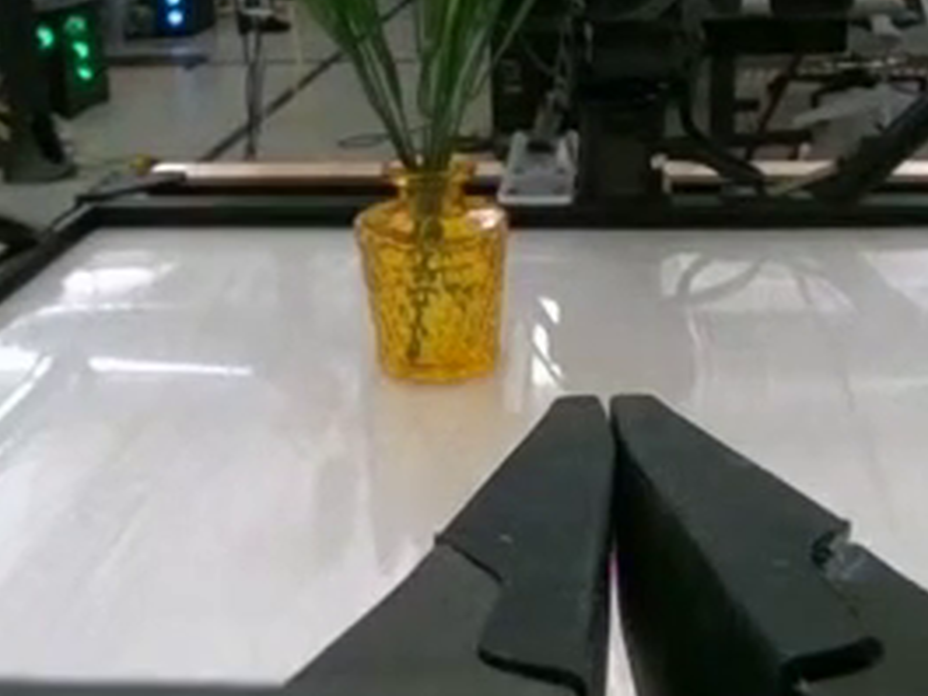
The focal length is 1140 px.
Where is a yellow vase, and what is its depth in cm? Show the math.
Location: (432, 278)
Endpoints: (422, 174), (457, 381)
Size in pixels = √((457 − 422)² + (381 − 174)²) = 210 px
Physical size ≈ 10.1 cm
Distance = focal length × physical size / size in pixels = 1140 × 10.1 / 210 = 54.8 cm
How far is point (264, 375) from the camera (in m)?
0.563
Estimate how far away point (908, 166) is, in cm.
81.3
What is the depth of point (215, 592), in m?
0.398
